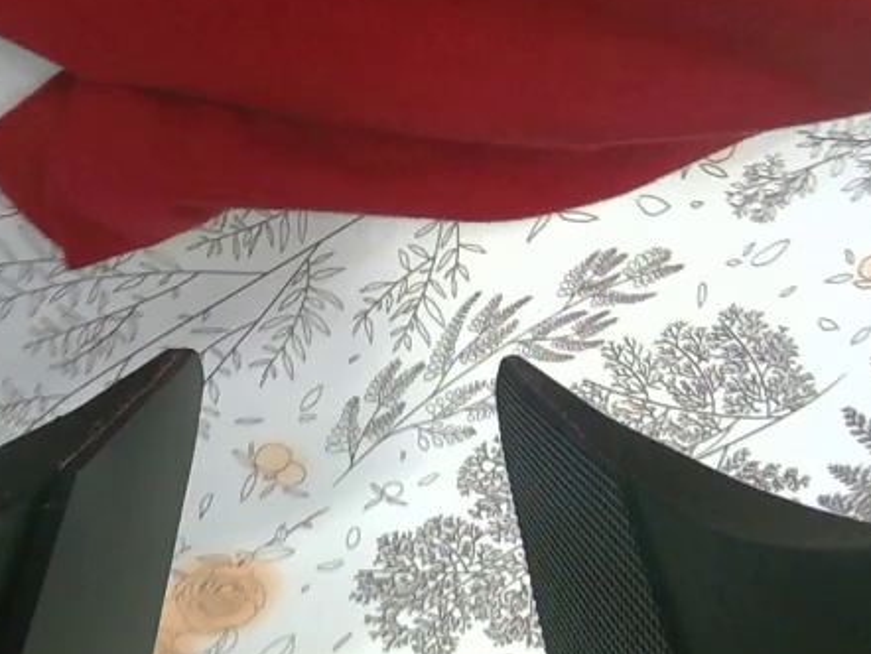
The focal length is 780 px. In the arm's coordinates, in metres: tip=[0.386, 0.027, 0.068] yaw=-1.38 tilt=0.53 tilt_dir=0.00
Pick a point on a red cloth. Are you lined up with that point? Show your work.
Red cloth: pixel (379, 4)
Spot straight below the gripper: (322, 278)
Offset right in the picture ≈ 0.012 m
Offset up in the picture ≈ 0.066 m
Picture right, in the arm's axes = (cos(yaw), sin(yaw)) = (cos(-1.38), sin(-1.38)) = (0.190, -0.982)
Picture up, in the arm's axes = (-sin(yaw), cos(yaw)) = (0.982, 0.190)
Move = offset right × picture right + offset up × picture up = 0.012 × (0.190, -0.982) + 0.066 × (0.982, 0.190) = (0.067, 0.001) m
Target = tip + move = (0.386, 0.027) + (0.067, 0.001) = (0.453, 0.028) m
Distance to move = √(0.067² + 0.001²) = 0.067 m
Lined up (within 0.02 m)? 0.067 ≥ 0.02, so no
